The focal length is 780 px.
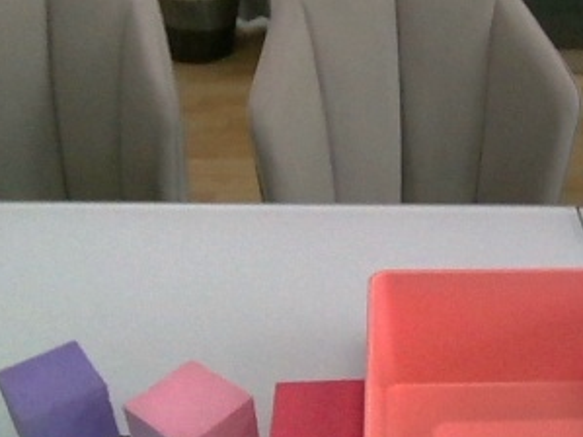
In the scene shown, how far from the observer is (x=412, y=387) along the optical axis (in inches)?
23.51

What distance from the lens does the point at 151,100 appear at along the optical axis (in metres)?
1.270

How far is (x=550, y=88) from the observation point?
107.1cm

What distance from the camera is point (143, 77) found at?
1.269 meters

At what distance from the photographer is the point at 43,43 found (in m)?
1.345

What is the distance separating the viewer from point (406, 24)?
113.9 cm

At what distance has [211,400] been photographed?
514 mm

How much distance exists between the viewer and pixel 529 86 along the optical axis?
108.8 cm

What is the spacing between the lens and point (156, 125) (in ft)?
4.176
